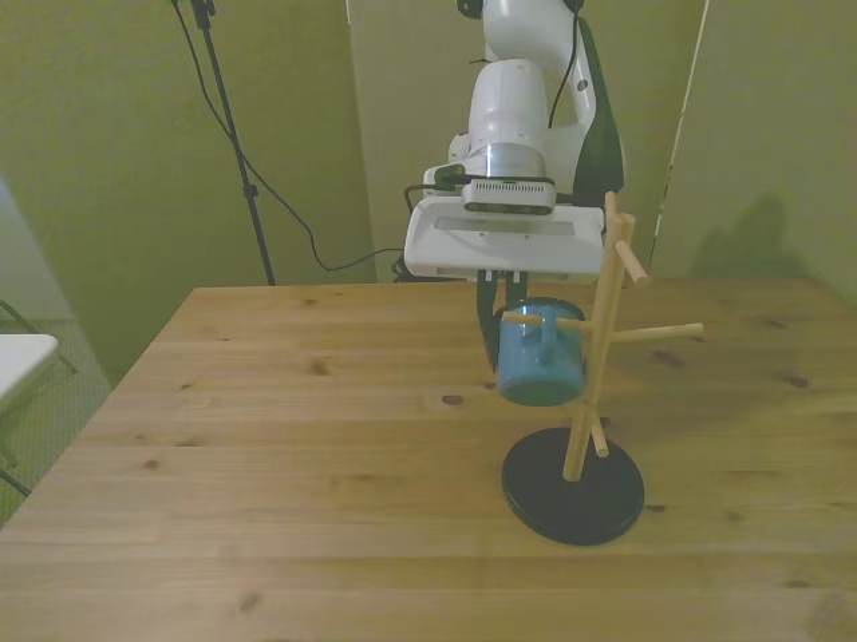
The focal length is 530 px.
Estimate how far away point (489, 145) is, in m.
0.536
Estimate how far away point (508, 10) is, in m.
0.671
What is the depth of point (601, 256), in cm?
51.5
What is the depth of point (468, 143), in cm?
61.8
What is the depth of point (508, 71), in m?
0.559
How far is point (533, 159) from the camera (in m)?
0.531
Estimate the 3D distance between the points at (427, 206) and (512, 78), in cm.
16.6
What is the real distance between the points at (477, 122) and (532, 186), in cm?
10.2
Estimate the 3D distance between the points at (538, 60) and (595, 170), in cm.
19.3
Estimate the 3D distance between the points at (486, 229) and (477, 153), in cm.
8.3
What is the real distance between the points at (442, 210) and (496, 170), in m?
0.066
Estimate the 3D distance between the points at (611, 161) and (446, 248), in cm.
24.6
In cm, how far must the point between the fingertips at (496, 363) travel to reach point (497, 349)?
1.5
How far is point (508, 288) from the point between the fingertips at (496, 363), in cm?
7.5
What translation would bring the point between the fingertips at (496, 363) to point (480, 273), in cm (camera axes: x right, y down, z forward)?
-1.4, -8.8, 1.7
